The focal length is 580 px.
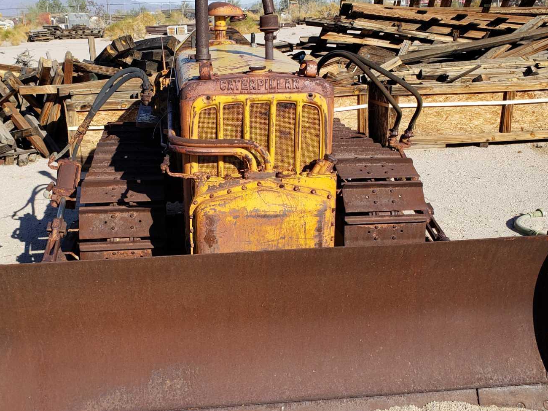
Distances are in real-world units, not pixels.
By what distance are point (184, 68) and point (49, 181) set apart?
4743 millimetres

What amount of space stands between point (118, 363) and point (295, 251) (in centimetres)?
127

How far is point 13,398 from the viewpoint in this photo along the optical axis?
3.34 meters

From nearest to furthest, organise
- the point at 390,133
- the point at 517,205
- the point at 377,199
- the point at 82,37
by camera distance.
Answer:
the point at 377,199
the point at 390,133
the point at 517,205
the point at 82,37

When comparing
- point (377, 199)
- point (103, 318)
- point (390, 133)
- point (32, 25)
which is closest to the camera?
point (103, 318)

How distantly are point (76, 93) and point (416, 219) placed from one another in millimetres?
6729

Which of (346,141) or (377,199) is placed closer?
(377,199)

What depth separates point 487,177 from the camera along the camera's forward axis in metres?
8.49

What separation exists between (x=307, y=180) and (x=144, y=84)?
8.22 ft

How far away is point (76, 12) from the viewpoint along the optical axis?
53.1 meters

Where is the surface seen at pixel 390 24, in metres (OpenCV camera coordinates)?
(2.47, -3.86, 12.75)

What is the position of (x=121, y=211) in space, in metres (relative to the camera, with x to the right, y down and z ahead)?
(-1.09, 0.04, 4.13)

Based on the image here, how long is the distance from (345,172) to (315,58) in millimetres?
8628

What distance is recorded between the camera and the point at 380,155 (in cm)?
515

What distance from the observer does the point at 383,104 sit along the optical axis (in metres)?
9.47

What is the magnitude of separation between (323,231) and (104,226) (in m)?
1.55

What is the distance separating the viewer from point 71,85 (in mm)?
9323

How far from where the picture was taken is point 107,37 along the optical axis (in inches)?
1199

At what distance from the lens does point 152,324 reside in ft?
11.4

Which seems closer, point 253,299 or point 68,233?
point 253,299

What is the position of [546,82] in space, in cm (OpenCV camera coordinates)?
(444, -200, 987)

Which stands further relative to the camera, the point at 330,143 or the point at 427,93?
the point at 427,93

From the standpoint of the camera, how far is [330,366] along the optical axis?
12.0ft
